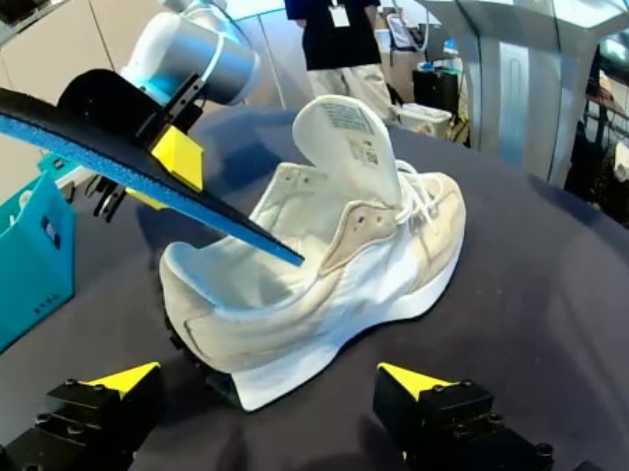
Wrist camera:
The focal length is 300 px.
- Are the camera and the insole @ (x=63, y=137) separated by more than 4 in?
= no
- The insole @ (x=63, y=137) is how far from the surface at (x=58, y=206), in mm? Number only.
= 581
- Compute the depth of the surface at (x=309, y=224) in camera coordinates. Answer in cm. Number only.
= 23.7
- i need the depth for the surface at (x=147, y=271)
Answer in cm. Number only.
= 32.5
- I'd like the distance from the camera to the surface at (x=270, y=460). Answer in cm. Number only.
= 15.3
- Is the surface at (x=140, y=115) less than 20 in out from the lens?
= yes
